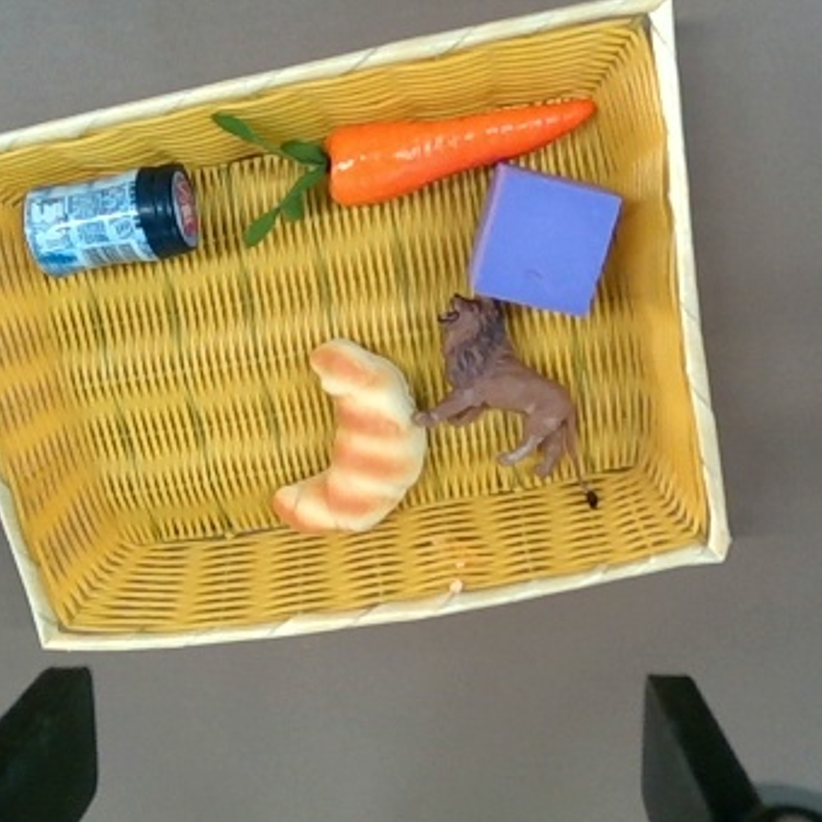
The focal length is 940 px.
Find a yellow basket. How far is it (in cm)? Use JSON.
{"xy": [141, 400], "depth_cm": 53.6}
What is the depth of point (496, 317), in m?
0.50
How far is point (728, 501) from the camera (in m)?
0.52
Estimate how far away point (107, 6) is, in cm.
49.3
